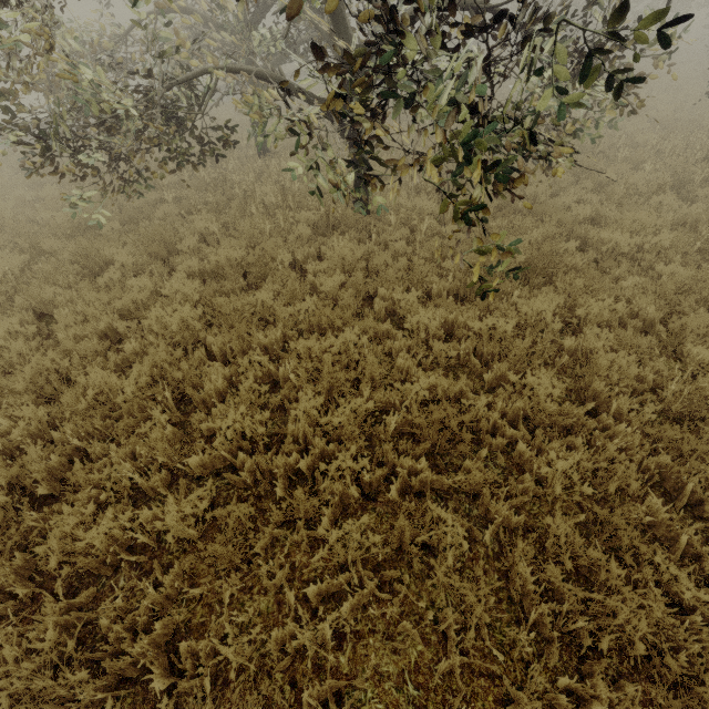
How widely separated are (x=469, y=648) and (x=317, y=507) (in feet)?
5.49

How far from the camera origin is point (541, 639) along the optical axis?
2820 mm

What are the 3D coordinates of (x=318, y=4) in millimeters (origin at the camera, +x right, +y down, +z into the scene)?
(-300, -2914, 2955)

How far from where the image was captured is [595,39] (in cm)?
536

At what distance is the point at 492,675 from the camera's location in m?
2.68

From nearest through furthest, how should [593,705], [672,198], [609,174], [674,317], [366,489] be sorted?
[593,705]
[366,489]
[674,317]
[672,198]
[609,174]

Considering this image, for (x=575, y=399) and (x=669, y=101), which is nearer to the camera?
(x=575, y=399)

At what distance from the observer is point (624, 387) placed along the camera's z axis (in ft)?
14.7

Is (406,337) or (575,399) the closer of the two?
(575,399)

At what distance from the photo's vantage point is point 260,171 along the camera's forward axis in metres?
11.3

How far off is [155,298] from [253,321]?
1.86m

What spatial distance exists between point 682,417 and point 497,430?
7.48 feet

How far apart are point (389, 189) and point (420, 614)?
9.30 metres

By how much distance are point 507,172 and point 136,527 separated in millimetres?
5055

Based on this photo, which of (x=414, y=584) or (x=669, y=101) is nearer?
(x=414, y=584)

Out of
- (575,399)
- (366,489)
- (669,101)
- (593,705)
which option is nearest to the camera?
(593,705)

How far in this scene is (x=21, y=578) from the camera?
3.22 meters

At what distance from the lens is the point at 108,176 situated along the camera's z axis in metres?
11.9

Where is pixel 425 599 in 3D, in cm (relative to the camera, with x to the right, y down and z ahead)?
(62, 211, 305)

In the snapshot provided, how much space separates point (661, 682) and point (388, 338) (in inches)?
172

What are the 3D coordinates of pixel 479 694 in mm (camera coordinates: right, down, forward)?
(919, 2503, 2613)

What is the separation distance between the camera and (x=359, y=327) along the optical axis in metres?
5.39

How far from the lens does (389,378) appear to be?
4.53 m
